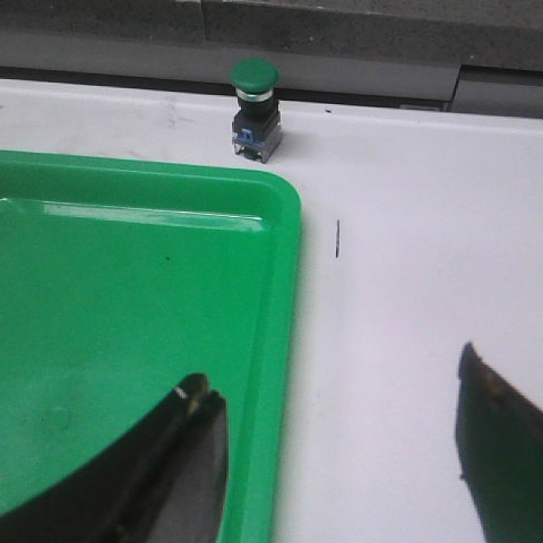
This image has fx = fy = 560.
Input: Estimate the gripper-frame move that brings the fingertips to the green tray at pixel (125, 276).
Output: 146 millimeters to the left, 78 millimeters down, 262 millimeters forward
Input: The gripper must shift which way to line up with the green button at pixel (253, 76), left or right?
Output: Left
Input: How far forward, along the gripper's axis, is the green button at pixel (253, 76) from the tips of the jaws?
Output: 346 millimeters
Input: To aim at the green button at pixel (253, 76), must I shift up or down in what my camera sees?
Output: Up
